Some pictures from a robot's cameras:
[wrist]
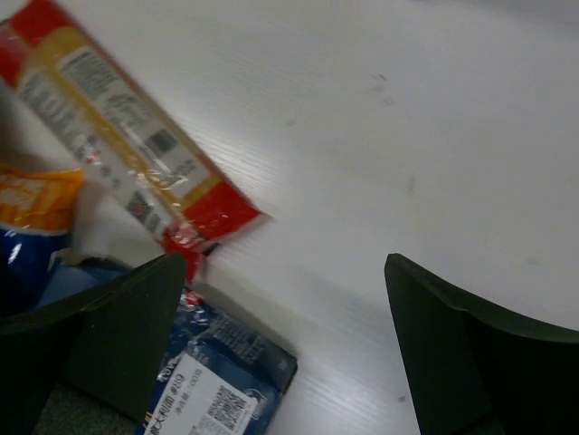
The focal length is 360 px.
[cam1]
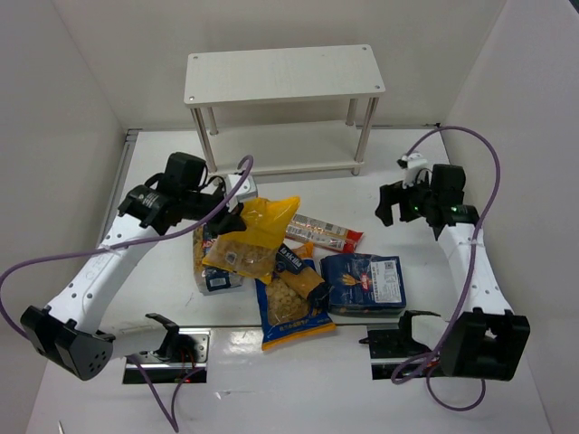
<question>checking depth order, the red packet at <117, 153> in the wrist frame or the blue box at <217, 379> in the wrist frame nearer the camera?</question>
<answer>blue box</answer>
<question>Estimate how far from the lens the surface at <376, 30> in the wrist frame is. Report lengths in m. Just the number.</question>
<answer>0.310</answer>
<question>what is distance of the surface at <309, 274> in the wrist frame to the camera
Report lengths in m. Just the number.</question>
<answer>0.311</answer>
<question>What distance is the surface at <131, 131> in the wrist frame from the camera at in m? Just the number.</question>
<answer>0.301</answer>
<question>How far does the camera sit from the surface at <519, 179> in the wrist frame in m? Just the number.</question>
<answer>0.298</answer>
